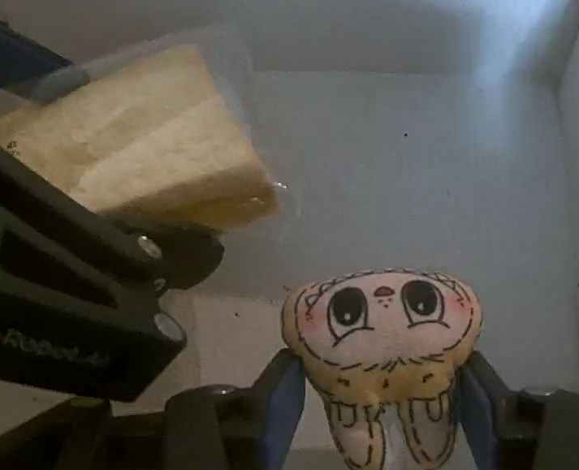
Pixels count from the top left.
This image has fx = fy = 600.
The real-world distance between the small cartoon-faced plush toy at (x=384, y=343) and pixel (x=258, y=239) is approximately 11 centimetres.
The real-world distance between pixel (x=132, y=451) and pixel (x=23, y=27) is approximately 23 centimetres.
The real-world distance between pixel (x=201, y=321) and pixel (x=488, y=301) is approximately 10 centimetres.
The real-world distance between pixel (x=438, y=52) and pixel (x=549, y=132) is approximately 6 centimetres.
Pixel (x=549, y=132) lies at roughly 22 centimetres from the camera.
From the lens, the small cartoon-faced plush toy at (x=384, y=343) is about 11 centimetres away.
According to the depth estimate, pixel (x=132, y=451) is 9 centimetres from the camera.
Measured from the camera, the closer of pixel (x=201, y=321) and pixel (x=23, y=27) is pixel (x=201, y=321).
